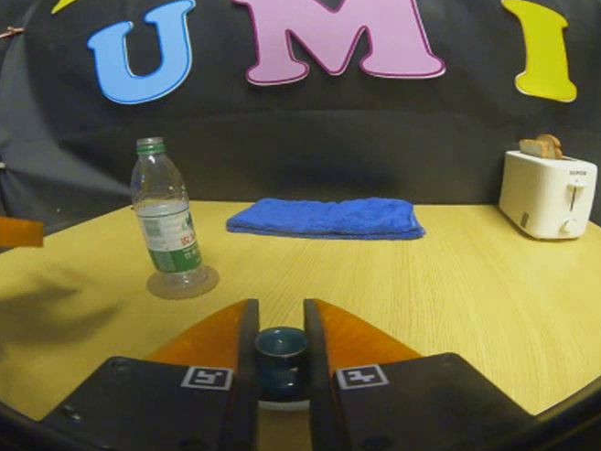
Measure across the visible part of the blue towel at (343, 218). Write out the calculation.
Actual size ≈ 35.4 cm
Edges: (230, 218), (415, 218)
Size in pixels = 415 - 230 = 185 px
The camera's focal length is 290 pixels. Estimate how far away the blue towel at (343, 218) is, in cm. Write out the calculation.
Distance from the camera = focal length · actual size / size in pixels = 290 · 35.4 / 185 = 55.5 cm
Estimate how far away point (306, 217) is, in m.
0.563
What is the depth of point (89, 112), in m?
0.687
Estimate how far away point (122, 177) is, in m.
0.762
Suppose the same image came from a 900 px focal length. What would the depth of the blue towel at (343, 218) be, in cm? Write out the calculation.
Distance from the camera = focal length · actual size / size in pixels = 900 · 35.4 / 185 = 172.2 cm
